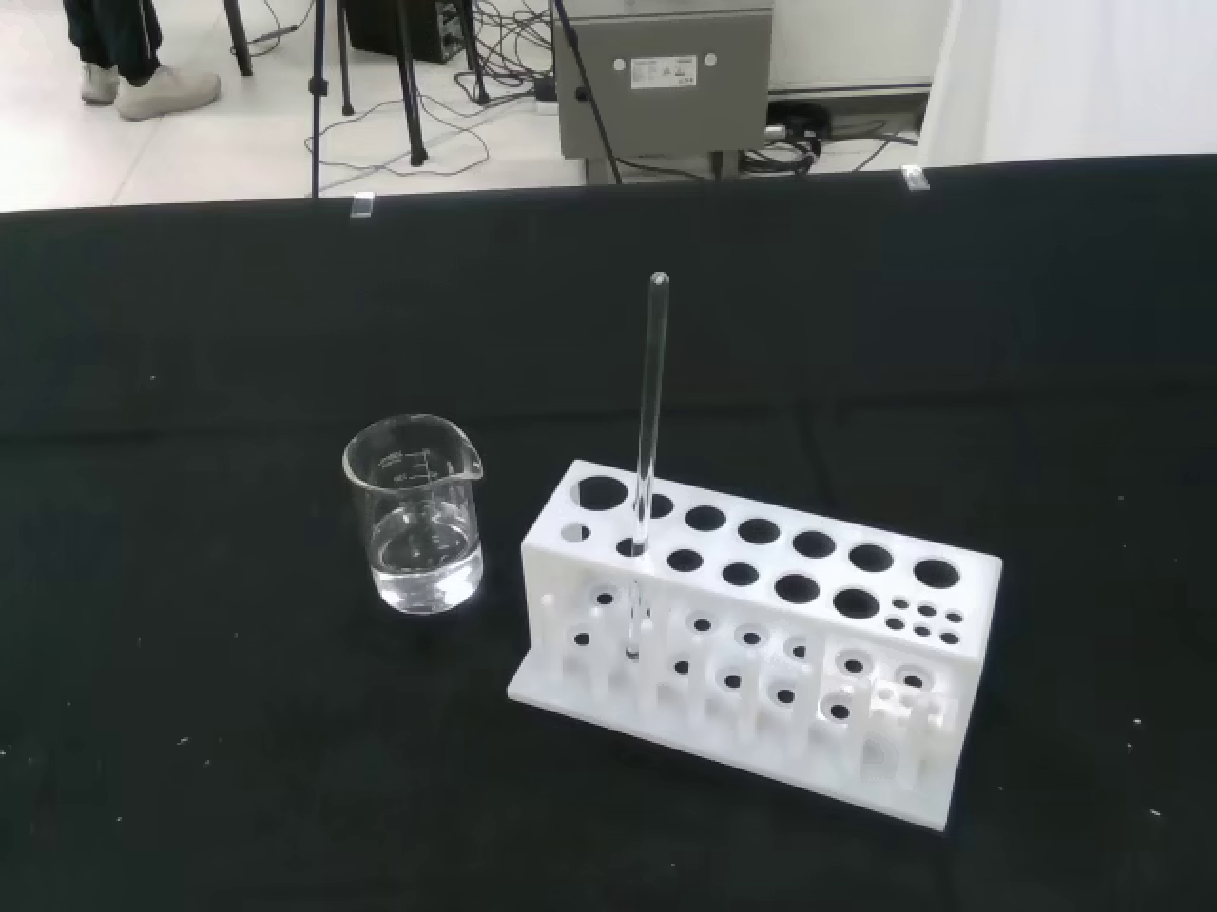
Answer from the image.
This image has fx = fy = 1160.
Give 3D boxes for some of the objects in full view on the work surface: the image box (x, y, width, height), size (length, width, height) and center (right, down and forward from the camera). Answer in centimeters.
1. white test tube rack: [508, 462, 494, 368], [22.4, 9.7, 9.2], [6.9, 9.1, 59.0] cm
2. glass beaker: [342, 414, 141, 200], [6.8, 6.7, 9.9], [-10.7, 3.5, 66.1] cm

